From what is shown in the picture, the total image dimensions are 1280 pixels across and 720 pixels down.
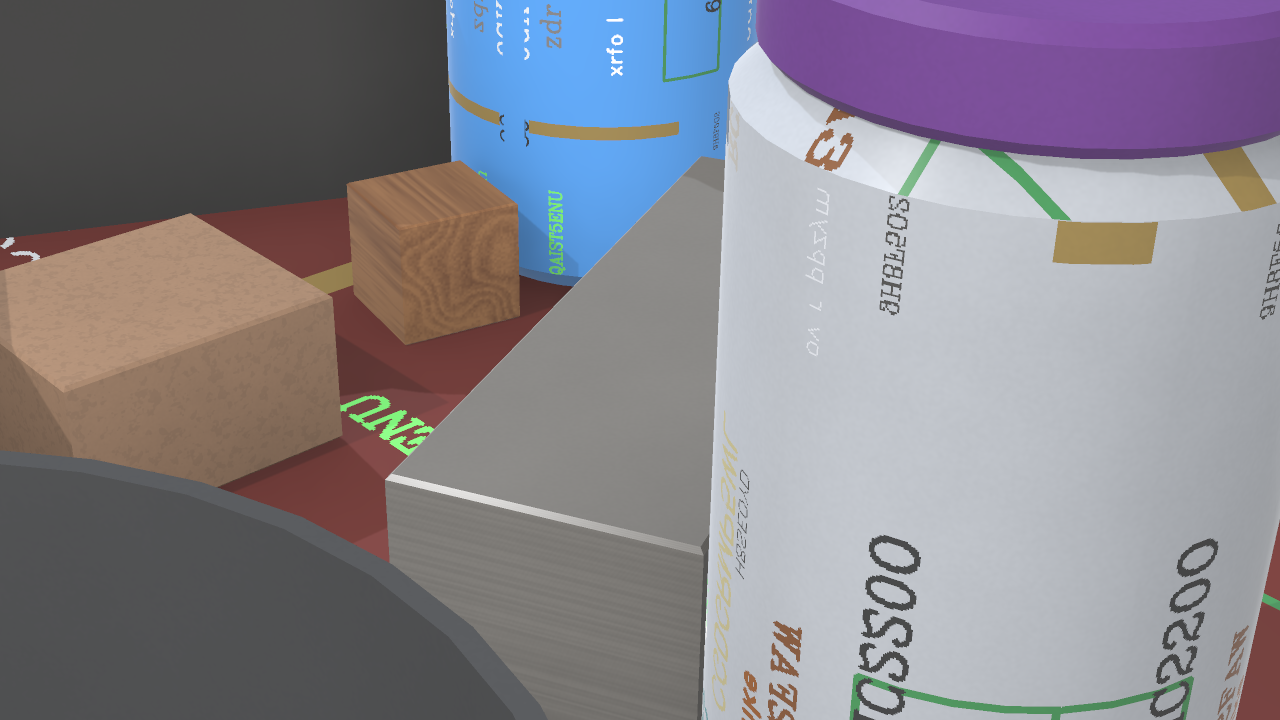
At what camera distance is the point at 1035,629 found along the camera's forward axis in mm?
218

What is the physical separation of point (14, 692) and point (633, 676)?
0.098 metres

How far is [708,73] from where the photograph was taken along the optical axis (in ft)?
1.483

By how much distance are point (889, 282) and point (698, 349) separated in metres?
0.131

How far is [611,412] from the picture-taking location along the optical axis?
0.312 meters

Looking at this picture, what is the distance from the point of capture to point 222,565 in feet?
0.708

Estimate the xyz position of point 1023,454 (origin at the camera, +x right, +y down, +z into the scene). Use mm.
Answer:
(43, 11, 207)

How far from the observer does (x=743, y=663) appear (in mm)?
246

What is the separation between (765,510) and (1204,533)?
5.3 cm

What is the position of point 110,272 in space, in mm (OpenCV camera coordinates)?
(-116, -19, 398)

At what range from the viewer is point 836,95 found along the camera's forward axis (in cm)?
20.3

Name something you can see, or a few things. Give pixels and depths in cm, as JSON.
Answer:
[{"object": "box", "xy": [167, 355], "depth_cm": 36.7}]

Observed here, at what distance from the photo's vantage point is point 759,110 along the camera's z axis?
215 millimetres

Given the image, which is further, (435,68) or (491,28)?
(435,68)

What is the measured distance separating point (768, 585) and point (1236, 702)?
6.8 centimetres

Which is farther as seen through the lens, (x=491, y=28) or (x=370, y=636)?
(x=491, y=28)

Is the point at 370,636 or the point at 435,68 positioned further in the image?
the point at 435,68

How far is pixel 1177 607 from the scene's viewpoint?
0.221 metres
